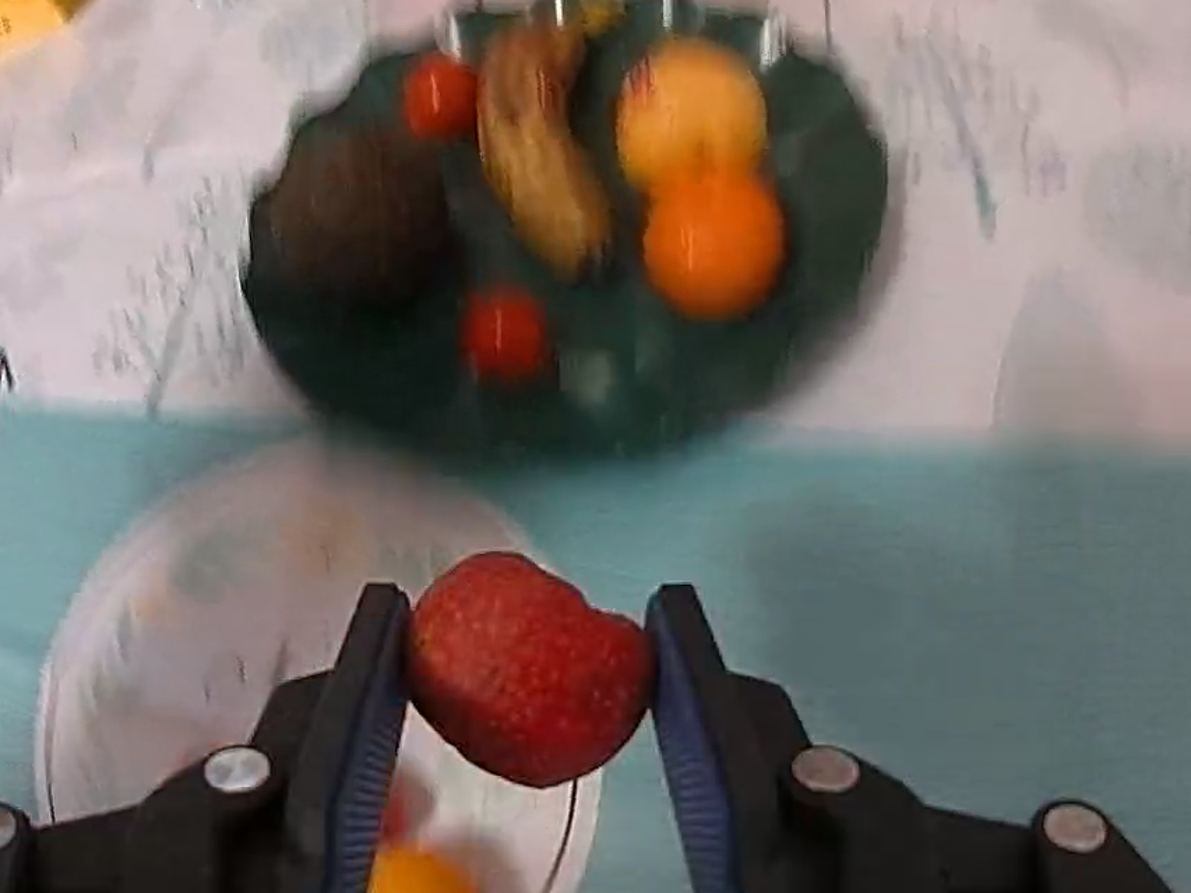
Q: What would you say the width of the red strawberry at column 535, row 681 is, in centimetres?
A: My estimate is 3.4 cm.
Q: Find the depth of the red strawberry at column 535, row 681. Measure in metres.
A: 0.105 m from the camera.
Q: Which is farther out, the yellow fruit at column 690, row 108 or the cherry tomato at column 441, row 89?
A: Probably the cherry tomato.
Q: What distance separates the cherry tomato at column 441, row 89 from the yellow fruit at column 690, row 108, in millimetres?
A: About 113 mm apart.
